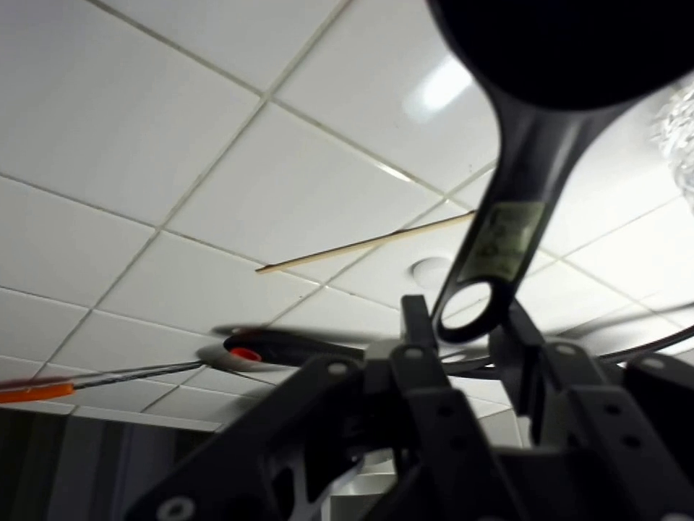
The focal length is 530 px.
I want to know how far point (73,229) is from the camera. Report lengths in cm.
29.4 cm.
Going by depth from the camera, is point (393,273) the nearer one relative to point (54,175)?
No.
the depth at point (22,304)? Report lengths in cm.
35.8 cm.
Which is closer: point (401,51), point (590,282)?
Point (401,51).
From the camera, how far is point (160,263)? Report lengths in cm.
32.7 cm.
What's the spatial distance between point (160,263) and point (393,273)? Report lengths in cm.
14.7 cm.
